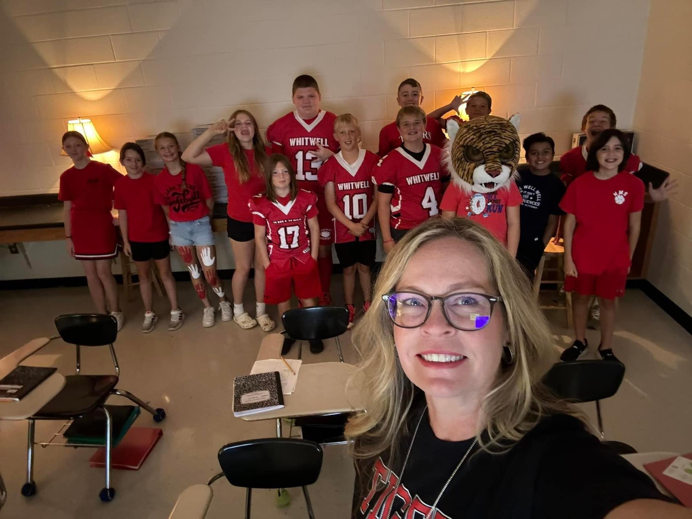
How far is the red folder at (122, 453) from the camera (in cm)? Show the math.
Edges: (99, 467), (160, 428)
Real size: about 37.8 cm
Size in the image = sqrt((160 - 99)^2 + (467 - 428)^2) = 72 px
Focal length: about 450 px
Depth = focal length * real size / size in the image = 450 * 37.8 / 72 = 236.2 cm
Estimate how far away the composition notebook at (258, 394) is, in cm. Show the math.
Edges: (233, 398), (282, 390)
Real size: about 19.8 cm
Size in the image = sqrt((282 - 233)^2 + (398 - 390)^2) = 50 px
Depth = focal length * real size / size in the image = 450 * 19.8 / 50 = 178.2 cm
